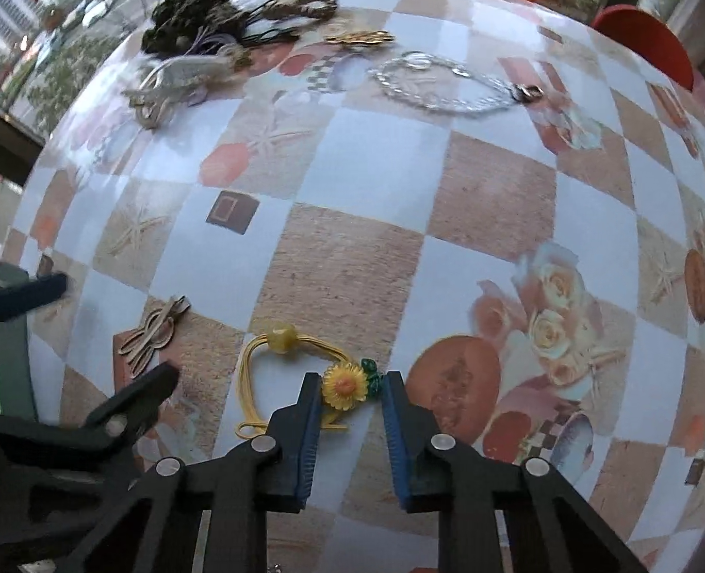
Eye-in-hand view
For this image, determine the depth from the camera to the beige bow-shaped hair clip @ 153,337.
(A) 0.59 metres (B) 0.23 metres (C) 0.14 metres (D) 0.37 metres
C
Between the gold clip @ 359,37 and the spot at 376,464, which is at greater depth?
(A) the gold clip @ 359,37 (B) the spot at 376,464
A
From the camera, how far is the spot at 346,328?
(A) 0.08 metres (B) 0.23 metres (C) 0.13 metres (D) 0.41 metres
C
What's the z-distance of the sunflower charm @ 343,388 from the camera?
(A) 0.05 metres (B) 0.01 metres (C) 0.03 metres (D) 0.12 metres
D
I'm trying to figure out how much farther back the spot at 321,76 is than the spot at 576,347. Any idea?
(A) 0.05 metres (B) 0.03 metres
A
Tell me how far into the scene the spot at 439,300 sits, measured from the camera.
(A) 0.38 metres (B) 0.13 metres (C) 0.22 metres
B
